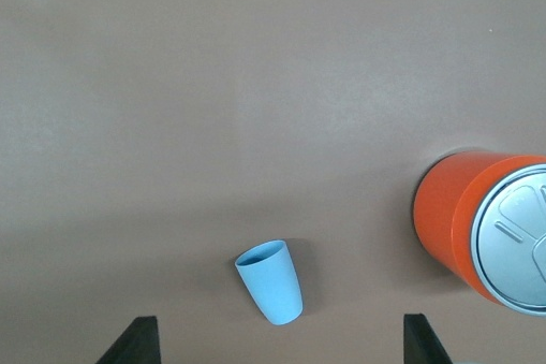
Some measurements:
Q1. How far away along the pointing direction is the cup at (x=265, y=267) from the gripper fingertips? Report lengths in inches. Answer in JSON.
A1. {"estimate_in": 16.0}

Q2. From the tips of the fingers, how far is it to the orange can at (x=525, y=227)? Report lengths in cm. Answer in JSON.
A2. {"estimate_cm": 37.0}

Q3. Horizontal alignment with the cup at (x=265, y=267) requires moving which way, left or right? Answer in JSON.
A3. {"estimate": "left"}

